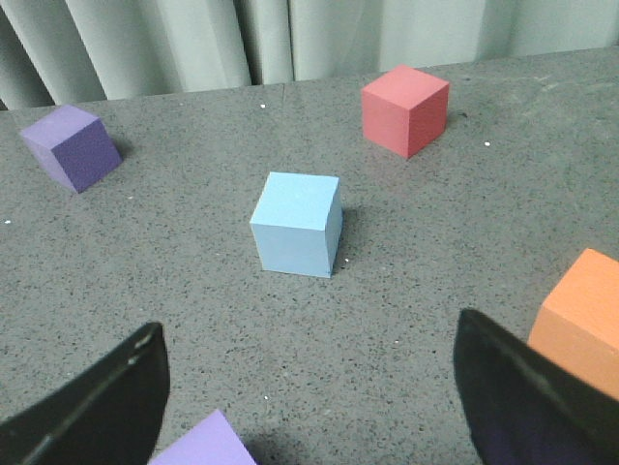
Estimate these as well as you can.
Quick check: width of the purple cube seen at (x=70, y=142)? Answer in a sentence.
A gripper closing on the purple cube seen at (x=70, y=142) needs an opening of about 77 mm.
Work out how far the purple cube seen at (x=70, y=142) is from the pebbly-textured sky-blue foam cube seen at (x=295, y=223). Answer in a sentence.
The segment joining the purple cube seen at (x=70, y=142) and the pebbly-textured sky-blue foam cube seen at (x=295, y=223) has a length of 267 mm.
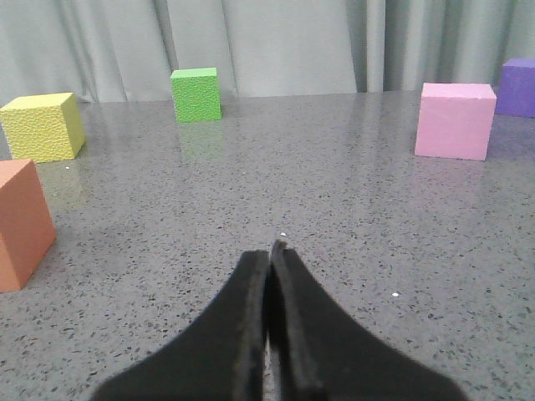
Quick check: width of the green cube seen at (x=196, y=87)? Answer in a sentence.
A gripper closing on the green cube seen at (x=196, y=87) needs an opening of about 61 mm.
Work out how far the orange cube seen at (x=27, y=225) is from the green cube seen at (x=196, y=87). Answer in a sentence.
The segment joining the orange cube seen at (x=27, y=225) and the green cube seen at (x=196, y=87) has a length of 324 mm.
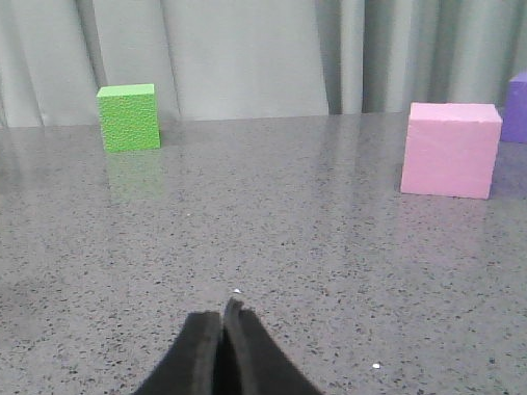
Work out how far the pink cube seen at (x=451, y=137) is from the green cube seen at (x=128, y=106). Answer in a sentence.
The segment joining the pink cube seen at (x=451, y=137) and the green cube seen at (x=128, y=106) has a length of 318 mm.
